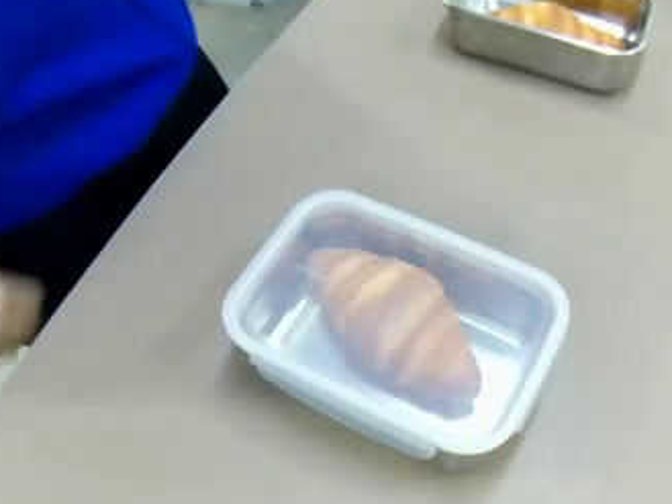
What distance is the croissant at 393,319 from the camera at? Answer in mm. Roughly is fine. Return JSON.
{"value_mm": 458}
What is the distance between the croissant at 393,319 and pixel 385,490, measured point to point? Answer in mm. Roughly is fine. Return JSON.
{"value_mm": 106}
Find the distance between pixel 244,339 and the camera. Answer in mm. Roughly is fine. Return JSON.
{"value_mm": 441}
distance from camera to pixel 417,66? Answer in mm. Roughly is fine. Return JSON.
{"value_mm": 660}
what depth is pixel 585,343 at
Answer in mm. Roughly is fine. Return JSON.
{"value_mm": 480}
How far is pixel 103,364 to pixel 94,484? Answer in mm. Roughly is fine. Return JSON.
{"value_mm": 89}
